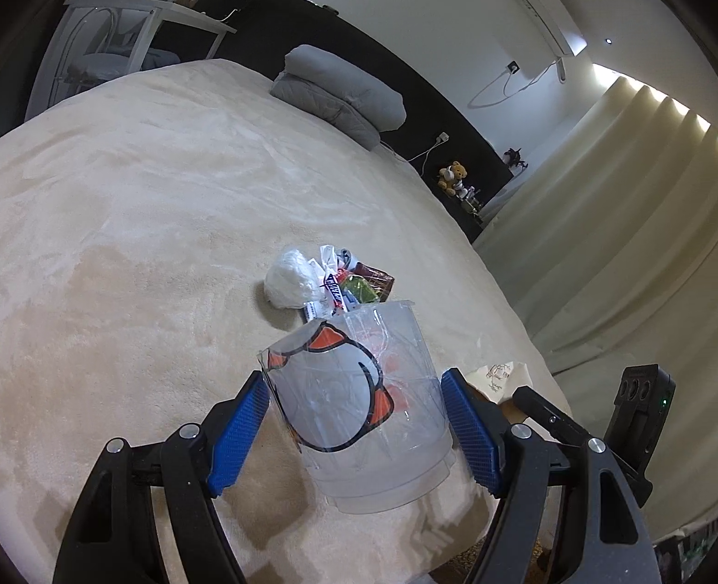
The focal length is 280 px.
Find the distance between the surface at (270, 128) and the camera. (Unit: millimeters) A rough figure will do. Reply in plain English. Close to 614 millimetres.
How far off is the surface at (440, 413) from whoever took this picture? (Unit: millimeters) A rough figure will do. Reply in plain English. 99 millimetres from the camera.
Report the depth value at the surface at (416, 104). (Unit: millimeters) A rough figure will do. Reply in plain English. About 1597 millimetres from the camera.
Give the depth of the surface at (221, 518) relative to the camera. (Unit: millimeters) A rough figure will do. Reply in plain English. Approximately 113 millimetres.
